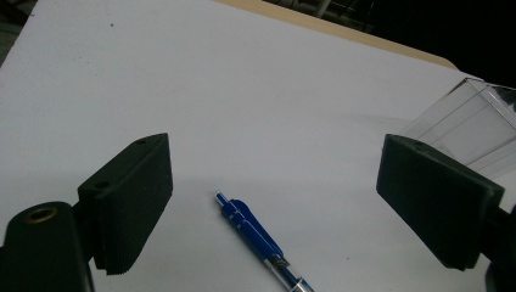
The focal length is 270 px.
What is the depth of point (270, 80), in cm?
29.5
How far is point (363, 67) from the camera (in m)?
0.404
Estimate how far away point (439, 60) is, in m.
0.623
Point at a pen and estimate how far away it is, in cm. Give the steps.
Location: (258, 237)
Edge pixels: (253, 252), (271, 237)
Apparent span = √((271 - 253)² + (252 - 237)²) = 23 px
Actual span ≈ 1.5 cm
Distance = focal length · actual span / apparent span = 270 · 1.5 / 23 = 17.6 cm
